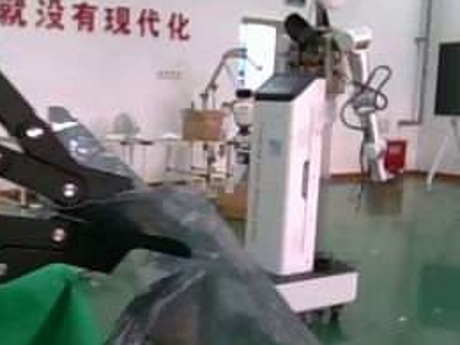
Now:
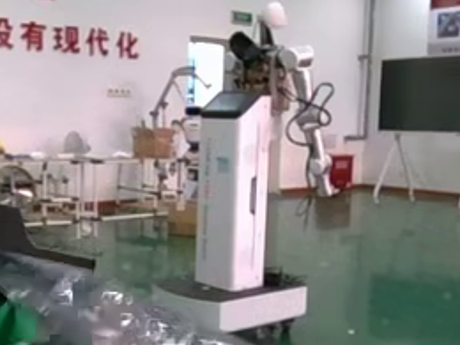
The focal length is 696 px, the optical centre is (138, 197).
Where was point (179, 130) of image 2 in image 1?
[229, 112]
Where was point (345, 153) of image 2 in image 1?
[399, 138]
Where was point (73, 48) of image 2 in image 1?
[124, 29]
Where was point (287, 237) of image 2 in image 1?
[337, 223]
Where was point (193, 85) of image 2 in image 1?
[244, 67]
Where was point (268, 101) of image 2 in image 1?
[322, 84]
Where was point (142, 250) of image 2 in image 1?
hidden
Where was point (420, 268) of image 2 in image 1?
out of view
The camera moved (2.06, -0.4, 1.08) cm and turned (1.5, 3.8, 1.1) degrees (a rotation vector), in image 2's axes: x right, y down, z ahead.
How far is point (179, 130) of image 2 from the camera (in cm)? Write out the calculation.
In image 1: (229, 112)
Lens distortion: small
With the camera's turn undone = (229, 112) rotated by (-1.5, -3.8, -1.1) degrees = (181, 130)
Disparity in x = 181 - 179 = 2 px, too small to triangulate
Estimated depth ≈ 603.0 cm
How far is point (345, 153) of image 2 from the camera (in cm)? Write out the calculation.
In image 1: (399, 138)
Lens distortion: small
With the camera's turn undone = (399, 138) rotated by (-1.5, -3.8, -1.1) degrees = (346, 153)
Disparity in x = 346 - 345 = 1 px, too small to triangulate
Estimated depth ≈ 742.5 cm
